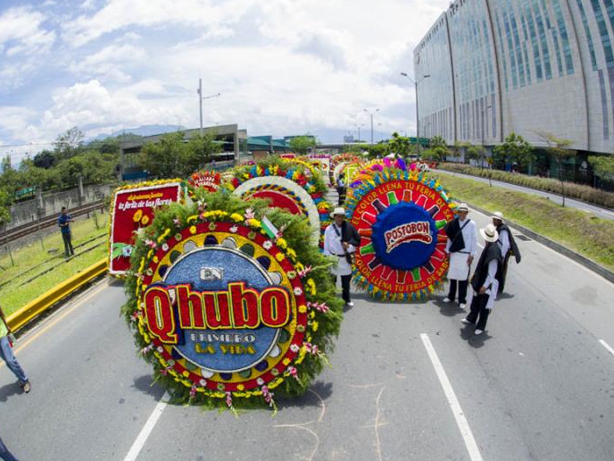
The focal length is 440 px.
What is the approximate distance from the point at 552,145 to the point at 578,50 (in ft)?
26.5

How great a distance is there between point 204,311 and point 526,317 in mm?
5903

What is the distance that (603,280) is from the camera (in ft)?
34.5

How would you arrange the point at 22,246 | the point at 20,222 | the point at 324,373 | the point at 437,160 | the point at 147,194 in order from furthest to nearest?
the point at 437,160
the point at 20,222
the point at 22,246
the point at 147,194
the point at 324,373

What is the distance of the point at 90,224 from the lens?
2480cm

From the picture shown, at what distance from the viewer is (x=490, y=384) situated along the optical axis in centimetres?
557

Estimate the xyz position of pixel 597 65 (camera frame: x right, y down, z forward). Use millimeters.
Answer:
(22338, -12655, 33338)

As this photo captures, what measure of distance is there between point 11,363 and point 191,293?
9.74 feet

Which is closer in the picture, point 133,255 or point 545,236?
point 133,255

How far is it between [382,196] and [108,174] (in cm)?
5089

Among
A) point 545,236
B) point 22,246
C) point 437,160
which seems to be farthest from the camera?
point 437,160

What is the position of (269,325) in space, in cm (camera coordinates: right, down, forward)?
(-40, 104, 484)

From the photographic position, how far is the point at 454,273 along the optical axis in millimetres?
8006

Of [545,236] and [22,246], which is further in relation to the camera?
[22,246]

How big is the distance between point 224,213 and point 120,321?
4.68 m

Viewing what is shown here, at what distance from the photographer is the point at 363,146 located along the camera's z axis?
78.7 meters

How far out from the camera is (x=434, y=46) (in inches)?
3126

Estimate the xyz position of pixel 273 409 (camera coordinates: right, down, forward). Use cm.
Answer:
(-39, 209, 516)

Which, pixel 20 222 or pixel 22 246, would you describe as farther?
pixel 20 222

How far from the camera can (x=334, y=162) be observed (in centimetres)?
3293

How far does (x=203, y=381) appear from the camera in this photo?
5132 mm

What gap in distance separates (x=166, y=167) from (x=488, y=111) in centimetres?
4263

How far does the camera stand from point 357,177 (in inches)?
391
